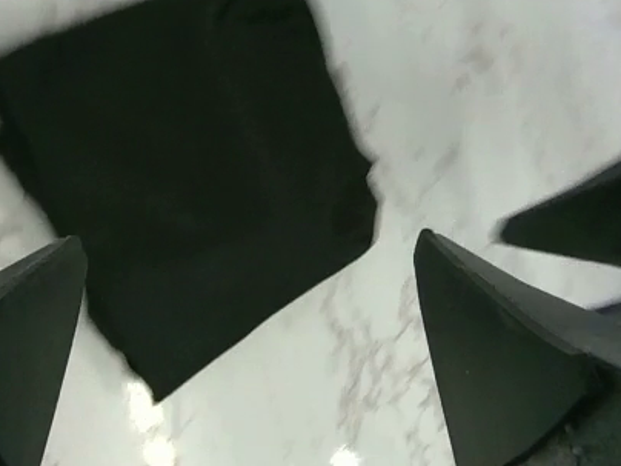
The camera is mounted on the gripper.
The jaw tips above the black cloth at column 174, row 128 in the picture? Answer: no
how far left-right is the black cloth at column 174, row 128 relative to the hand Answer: 4.2 cm left
